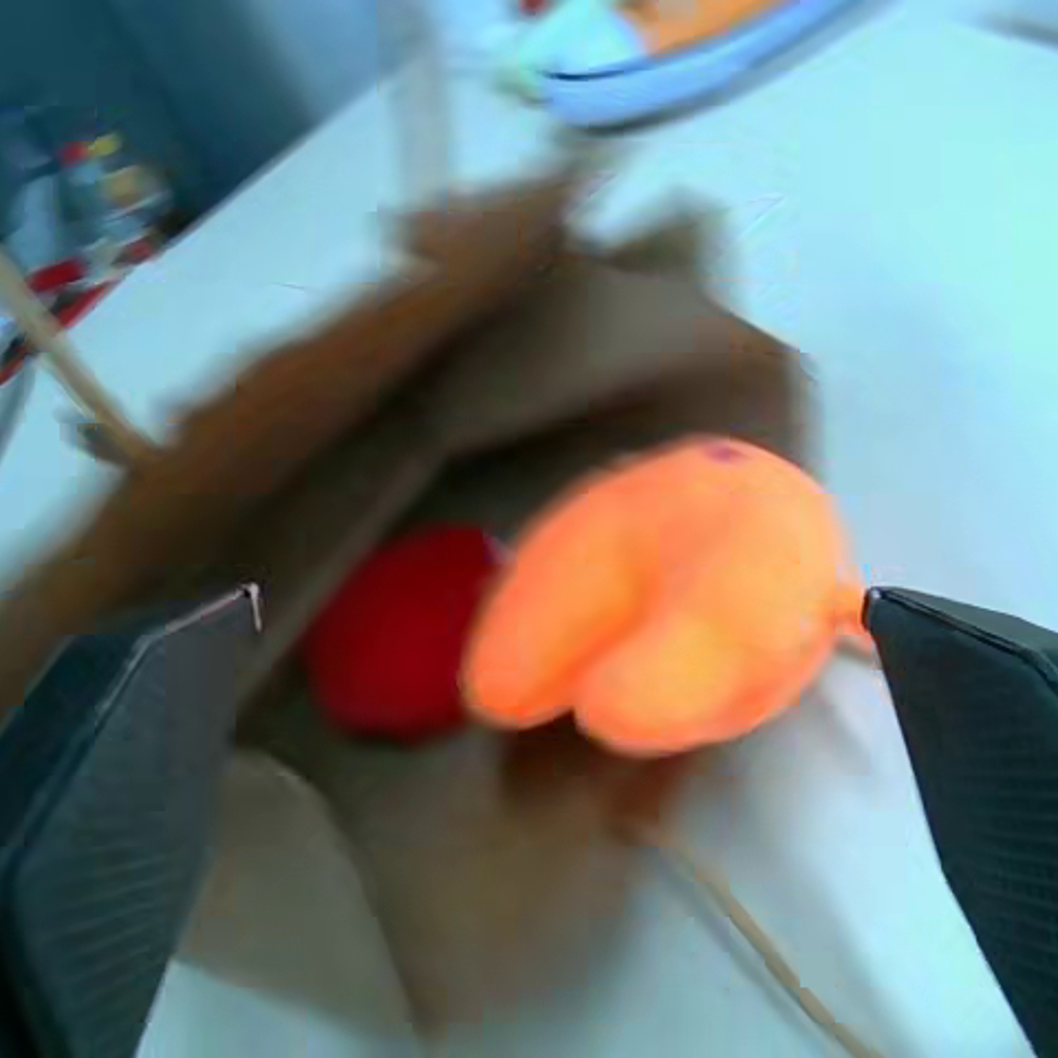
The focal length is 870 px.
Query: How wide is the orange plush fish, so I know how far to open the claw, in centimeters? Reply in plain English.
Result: The orange plush fish measures 9.0 cm across.
